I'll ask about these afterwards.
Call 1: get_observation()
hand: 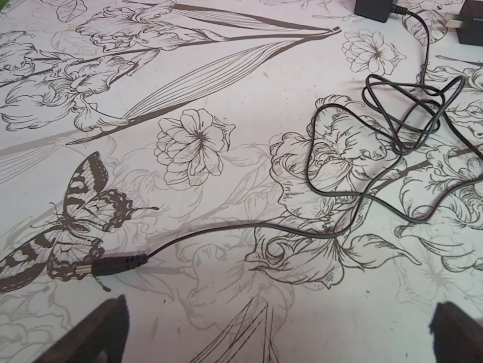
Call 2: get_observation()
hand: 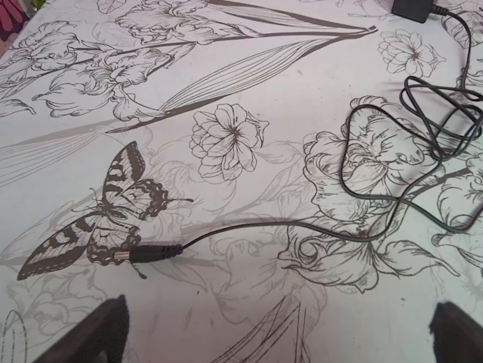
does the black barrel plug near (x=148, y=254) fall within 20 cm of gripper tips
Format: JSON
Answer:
{"estimate": true}
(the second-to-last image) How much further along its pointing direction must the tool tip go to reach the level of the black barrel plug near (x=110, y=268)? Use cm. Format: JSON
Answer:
{"estimate_cm": 5.5}
